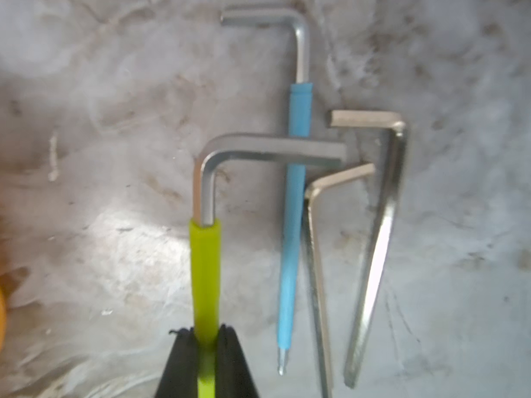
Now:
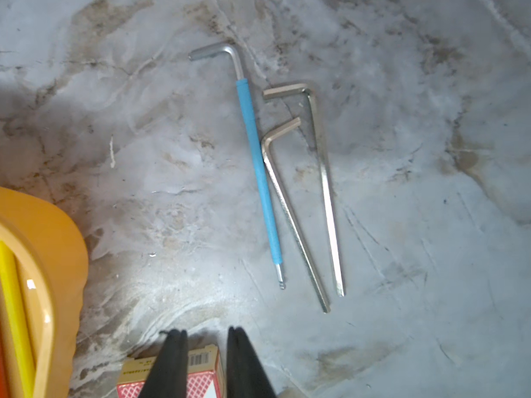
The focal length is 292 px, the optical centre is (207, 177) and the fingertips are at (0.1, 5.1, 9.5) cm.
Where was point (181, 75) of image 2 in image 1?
[198, 46]
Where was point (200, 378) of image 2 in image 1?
out of view
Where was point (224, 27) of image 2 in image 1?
out of view
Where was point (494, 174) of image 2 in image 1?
out of view
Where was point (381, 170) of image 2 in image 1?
[450, 251]
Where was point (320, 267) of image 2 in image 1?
[333, 350]
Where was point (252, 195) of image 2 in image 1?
[271, 256]
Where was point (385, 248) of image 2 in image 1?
[417, 339]
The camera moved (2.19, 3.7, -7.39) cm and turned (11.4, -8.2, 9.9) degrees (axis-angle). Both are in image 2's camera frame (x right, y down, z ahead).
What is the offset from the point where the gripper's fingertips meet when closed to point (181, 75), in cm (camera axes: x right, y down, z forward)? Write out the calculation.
Match in image 1: (198, 46)
Lens distortion: small
With the camera's turn undone = (198, 46) rotated by (-11.4, 8.2, -9.9) degrees = (223, 110)
Shift in x = 223 - 181 = 42 px
Pixels from centre = 223 - 207 = 16 px
Depth = (focal length × move right - pixels from centre × move ahead) / shift = (292 × 2.19 - 16 × (-7.39)) / 42 = (639.48 - (-118.24)) / 42 = 757.72 / 42 = 18.0 cm
Right of the camera ≈ -1.7 cm
Down from the camera ≈ -5.9 cm
From the fingertips = (right, down, depth) - fingertips = (-1.7, -5.9, 18.0) - (0.1, 5.1, 9.5) = (-1.8, -11.0, 8.5) cm
Between the fingers? no
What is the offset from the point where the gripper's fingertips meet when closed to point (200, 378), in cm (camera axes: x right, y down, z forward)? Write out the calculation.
Match in image 1: out of view, so can't triangulate
Estimated depth ≈ 18.0 cm
Right of the camera ≈ -0.5 cm
Down from the camera ≈ 11.6 cm
From the fingertips = (right, down, depth) - fingertips = (-0.5, 11.6, 18.0) - (0.1, 5.1, 9.5) = (-0.6, 6.5, 8.5) cm
Between the fingers? no
